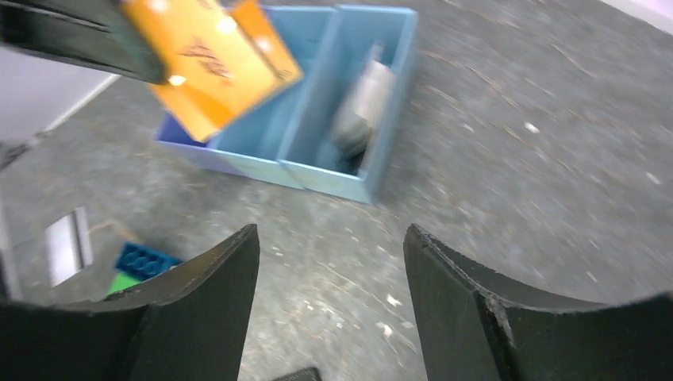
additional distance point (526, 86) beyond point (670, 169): 5.6 centimeters.
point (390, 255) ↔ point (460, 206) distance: 7.8 centimeters.
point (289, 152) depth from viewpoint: 29.5 centimeters.
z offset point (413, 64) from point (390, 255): 5.7 centimeters.
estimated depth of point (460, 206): 30.8 centimeters.
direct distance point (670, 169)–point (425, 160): 19.1 centimeters.
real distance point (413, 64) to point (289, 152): 17.7 centimeters.
